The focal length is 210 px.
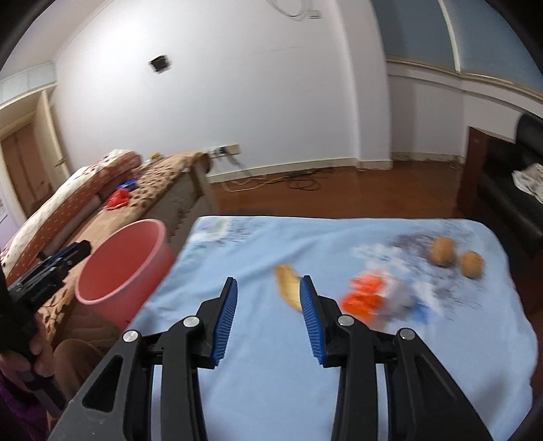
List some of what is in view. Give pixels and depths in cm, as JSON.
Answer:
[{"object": "yellow banana peel", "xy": [287, 283], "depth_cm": 23.1}, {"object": "orange crumpled wrapper", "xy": [365, 295], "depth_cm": 17.1}, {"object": "light blue cloth", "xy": [271, 339], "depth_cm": 19.3}, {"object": "bucket", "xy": [118, 267], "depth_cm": 38.3}]

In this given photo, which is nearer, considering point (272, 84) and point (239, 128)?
point (272, 84)

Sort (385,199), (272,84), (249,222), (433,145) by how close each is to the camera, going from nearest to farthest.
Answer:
(249,222) → (385,199) → (272,84) → (433,145)

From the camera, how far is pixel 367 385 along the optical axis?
4.3 cm

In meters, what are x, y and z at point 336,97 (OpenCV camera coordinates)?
(0.507, -1.022, 1.309)

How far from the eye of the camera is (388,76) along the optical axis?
116.1 centimetres

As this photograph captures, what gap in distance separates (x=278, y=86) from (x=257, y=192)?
33.87 inches

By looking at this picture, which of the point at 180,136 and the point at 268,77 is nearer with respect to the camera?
the point at 268,77

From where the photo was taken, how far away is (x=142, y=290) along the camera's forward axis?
0.846 feet

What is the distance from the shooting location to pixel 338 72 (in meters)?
1.173

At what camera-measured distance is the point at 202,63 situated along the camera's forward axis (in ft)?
3.947

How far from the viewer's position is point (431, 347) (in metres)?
0.134

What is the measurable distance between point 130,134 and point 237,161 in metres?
1.183

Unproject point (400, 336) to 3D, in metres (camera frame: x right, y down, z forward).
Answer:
(0.050, 0.041, 0.061)

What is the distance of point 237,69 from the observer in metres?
1.237

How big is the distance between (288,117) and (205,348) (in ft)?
5.539

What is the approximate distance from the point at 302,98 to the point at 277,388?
1.686 metres

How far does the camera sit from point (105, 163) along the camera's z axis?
628 millimetres
